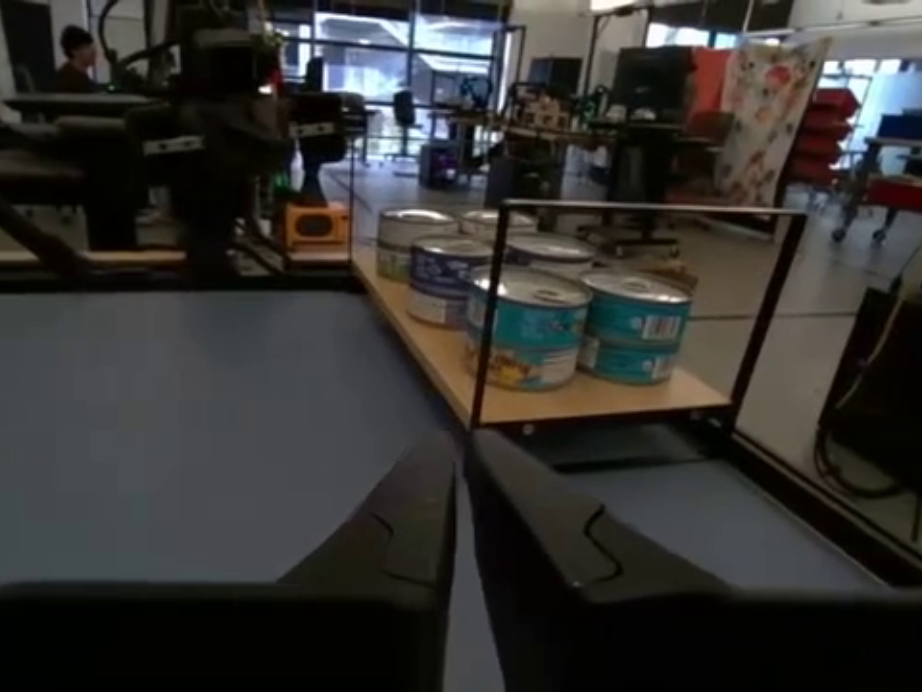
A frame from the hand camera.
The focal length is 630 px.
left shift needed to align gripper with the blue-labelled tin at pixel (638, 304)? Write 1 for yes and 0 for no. 0
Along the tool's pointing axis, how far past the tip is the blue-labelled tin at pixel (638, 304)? 31.8 centimetres
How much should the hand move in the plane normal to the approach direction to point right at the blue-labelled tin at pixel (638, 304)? right 15.4 centimetres, then down 6.5 centimetres
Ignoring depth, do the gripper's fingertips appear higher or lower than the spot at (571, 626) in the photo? higher
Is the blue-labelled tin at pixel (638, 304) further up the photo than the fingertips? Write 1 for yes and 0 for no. 1
